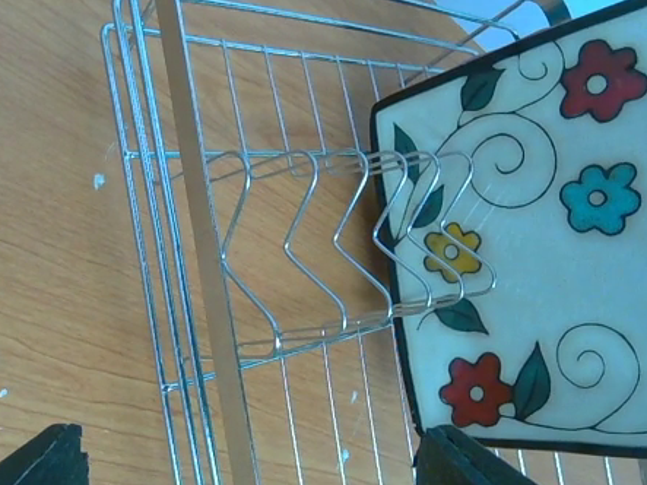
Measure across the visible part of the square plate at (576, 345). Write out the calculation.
Physical span ~ 22.1 cm
Edge pixels: (544, 31), (544, 447)
Apparent span = 447 - 31 = 416 px
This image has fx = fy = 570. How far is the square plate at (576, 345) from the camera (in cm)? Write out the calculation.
Depth = focal length * physical span / apparent span = 570 * 22.1 / 416 = 30.3 cm
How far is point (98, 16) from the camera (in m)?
0.294
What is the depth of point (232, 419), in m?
0.190
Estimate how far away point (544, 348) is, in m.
0.304
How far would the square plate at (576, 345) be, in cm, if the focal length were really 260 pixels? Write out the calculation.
Depth = focal length * physical span / apparent span = 260 * 22.1 / 416 = 13.8 cm
